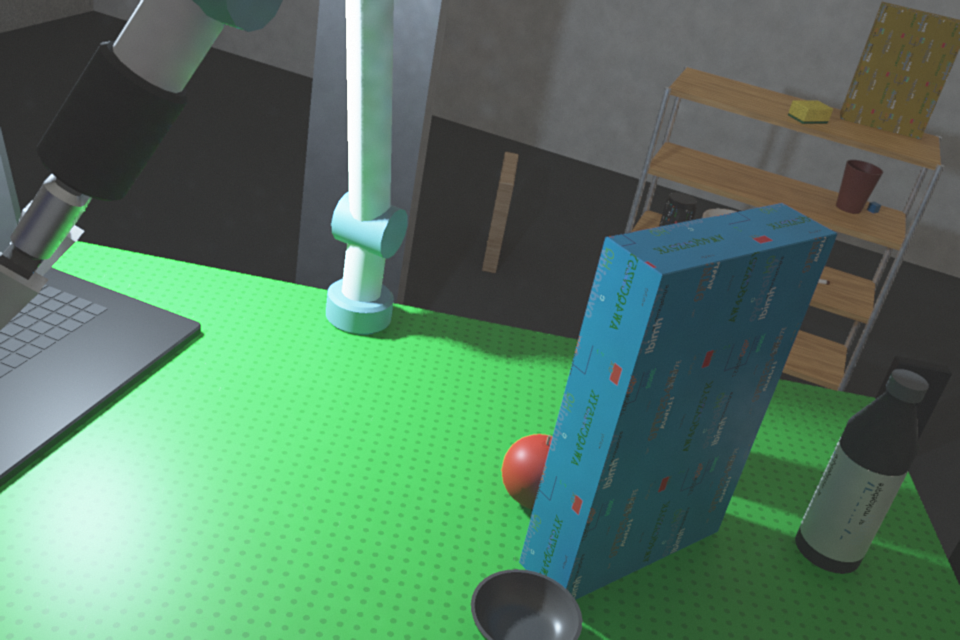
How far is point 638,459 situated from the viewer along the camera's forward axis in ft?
2.43

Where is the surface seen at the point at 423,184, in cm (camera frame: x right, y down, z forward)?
(-21.7, -52.1, 376.5)

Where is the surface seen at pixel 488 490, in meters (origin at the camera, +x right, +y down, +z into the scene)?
(0.008, 0.156, 0.898)

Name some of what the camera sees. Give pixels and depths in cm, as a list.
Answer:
- bottle (863, 477): 83.1 cm

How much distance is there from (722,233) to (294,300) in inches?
22.30

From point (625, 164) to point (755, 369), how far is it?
3516mm

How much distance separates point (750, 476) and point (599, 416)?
344mm

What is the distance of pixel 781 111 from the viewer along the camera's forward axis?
2393 mm

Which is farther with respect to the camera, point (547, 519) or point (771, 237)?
point (547, 519)

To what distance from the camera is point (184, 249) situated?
303.5cm

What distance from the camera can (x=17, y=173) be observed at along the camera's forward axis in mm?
3271

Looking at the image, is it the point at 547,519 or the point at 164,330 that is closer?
the point at 547,519

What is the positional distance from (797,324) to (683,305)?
164 mm

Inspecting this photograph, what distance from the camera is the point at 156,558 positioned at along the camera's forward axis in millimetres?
763

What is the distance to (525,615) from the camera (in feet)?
2.54

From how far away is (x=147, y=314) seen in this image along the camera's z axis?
3.355ft

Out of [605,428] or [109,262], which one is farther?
[109,262]

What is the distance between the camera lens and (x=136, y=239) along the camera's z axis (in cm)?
303.7
